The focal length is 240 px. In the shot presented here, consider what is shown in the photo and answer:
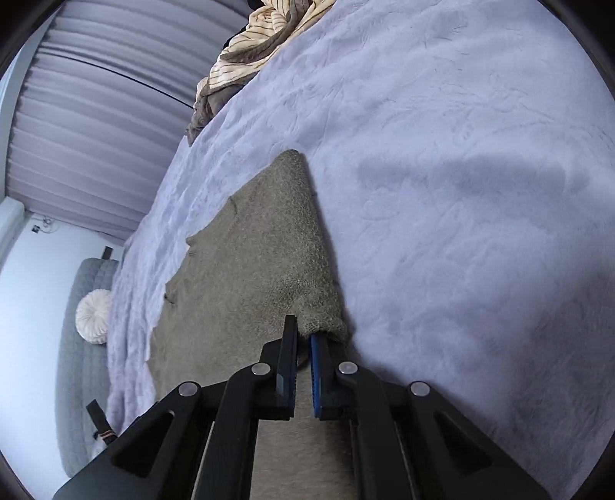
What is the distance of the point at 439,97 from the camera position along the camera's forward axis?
8.8 cm

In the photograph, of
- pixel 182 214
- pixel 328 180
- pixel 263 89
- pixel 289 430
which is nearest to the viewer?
pixel 289 430

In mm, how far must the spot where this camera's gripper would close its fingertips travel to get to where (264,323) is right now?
30

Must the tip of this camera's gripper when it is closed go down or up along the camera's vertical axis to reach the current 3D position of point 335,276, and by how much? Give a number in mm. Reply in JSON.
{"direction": "up", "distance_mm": 29}

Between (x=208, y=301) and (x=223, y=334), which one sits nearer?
(x=223, y=334)

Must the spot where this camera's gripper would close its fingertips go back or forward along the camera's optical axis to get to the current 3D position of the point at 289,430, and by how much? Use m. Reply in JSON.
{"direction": "back", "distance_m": 0.024}

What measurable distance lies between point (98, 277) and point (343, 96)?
1.932 m

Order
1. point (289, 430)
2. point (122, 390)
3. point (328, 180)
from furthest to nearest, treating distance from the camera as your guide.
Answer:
point (122, 390)
point (328, 180)
point (289, 430)

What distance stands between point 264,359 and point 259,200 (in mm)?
131

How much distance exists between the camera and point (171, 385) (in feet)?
0.845

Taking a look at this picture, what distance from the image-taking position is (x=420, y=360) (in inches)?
3.00

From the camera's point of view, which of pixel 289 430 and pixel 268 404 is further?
pixel 289 430

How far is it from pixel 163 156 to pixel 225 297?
5.862 feet

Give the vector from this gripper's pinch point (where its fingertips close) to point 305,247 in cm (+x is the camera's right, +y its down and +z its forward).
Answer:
(0.1, -4.5, 0.5)

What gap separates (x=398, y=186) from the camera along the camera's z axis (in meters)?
0.104

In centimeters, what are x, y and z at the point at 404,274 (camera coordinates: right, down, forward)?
(4.3, 0.5, 9.3)

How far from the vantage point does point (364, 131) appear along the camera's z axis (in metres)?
0.128

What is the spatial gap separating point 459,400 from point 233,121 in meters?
0.396

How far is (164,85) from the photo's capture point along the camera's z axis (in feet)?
3.446

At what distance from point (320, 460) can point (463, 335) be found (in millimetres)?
88

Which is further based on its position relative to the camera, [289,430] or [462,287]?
[289,430]

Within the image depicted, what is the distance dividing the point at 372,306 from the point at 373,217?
0.044 m

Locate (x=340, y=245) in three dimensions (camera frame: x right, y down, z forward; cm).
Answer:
(2.1, -0.9, 12.7)

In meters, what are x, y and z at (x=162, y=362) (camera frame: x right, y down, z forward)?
(-0.225, 0.161, 0.310)

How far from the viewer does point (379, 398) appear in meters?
0.062

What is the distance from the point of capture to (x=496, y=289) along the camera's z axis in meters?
0.061

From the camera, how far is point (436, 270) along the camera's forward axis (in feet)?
0.268
